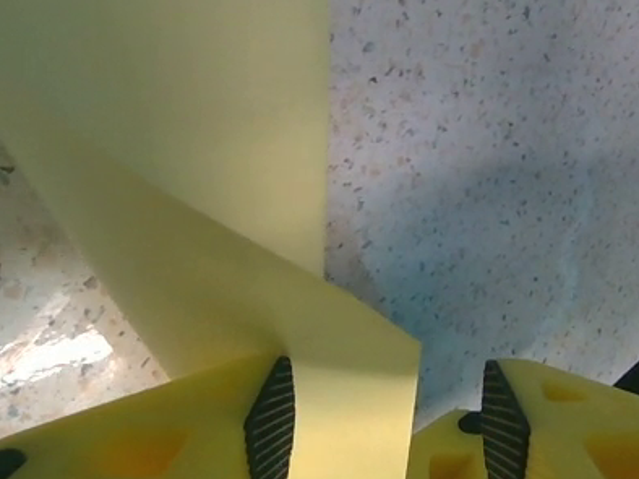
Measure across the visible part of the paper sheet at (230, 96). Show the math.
Actual size ≈ 6.5 cm
Endpoints: (59, 219), (327, 28)
Apparent size = √((327 - 59)² + (219 - 28)²) = 329 px
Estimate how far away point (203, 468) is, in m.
0.06
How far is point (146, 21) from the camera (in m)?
0.10
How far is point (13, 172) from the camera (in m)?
0.10
